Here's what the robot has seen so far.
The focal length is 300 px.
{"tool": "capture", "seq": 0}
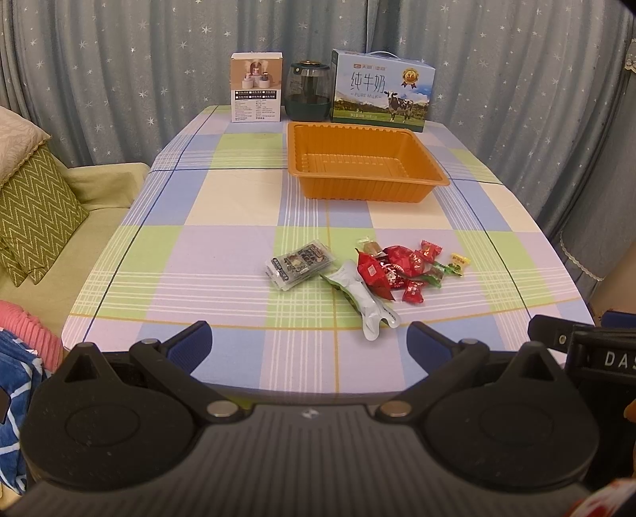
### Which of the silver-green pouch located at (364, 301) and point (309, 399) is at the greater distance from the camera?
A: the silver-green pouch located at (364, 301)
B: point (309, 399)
A

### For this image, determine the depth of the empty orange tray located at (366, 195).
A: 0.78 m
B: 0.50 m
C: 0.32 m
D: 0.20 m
B

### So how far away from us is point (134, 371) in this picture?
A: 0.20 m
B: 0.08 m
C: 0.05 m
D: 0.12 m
B

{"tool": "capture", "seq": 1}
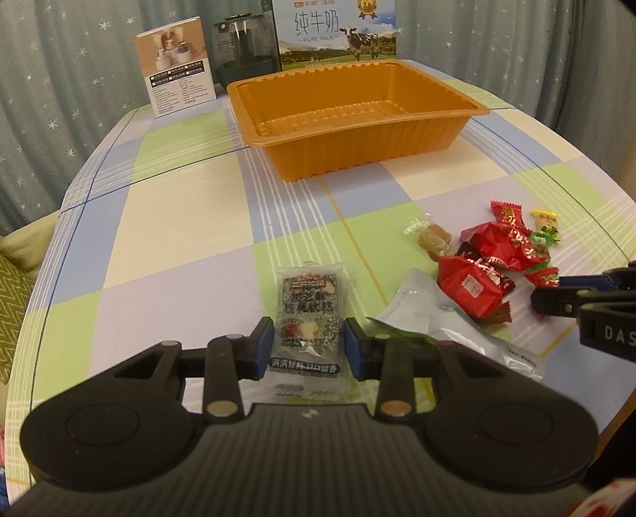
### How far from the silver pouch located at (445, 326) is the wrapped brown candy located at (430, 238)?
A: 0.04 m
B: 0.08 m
B

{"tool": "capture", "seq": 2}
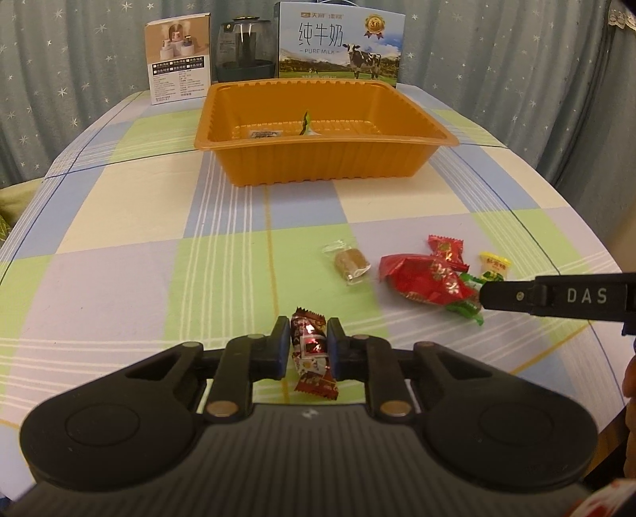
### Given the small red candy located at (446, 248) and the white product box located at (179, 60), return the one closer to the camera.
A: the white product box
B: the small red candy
B

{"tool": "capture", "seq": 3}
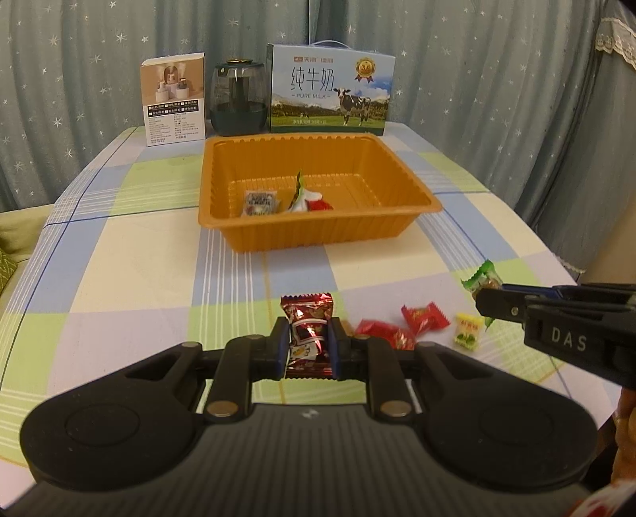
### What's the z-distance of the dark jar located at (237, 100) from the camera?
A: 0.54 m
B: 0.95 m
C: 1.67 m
A

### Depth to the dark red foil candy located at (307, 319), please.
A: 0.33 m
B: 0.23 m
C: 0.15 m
C

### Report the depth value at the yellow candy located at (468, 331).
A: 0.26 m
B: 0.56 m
A

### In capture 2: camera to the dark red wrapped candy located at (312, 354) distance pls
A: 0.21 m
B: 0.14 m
B

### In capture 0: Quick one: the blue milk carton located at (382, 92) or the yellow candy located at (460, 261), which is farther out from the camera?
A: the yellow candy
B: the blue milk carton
B

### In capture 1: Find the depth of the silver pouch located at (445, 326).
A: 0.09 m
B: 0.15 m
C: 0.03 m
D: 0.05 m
B

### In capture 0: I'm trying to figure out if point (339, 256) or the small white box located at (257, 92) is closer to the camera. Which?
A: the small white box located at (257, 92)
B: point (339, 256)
B

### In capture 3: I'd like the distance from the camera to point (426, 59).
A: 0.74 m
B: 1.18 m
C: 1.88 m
A

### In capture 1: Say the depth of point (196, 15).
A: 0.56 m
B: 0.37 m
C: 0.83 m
A

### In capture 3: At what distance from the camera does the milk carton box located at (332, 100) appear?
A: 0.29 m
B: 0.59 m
B

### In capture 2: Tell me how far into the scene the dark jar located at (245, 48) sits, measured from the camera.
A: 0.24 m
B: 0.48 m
B

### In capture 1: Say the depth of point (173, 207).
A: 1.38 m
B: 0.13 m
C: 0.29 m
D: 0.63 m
C

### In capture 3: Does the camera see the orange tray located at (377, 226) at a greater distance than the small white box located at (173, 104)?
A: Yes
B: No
B

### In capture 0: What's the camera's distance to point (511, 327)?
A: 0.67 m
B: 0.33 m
B

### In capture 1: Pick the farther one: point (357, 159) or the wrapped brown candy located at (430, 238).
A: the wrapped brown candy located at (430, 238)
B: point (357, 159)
B

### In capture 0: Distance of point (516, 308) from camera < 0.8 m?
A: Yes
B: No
A

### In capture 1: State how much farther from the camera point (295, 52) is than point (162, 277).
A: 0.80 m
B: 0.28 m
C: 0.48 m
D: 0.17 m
B

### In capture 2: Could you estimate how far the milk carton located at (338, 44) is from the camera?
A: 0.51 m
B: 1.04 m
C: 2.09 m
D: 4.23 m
A

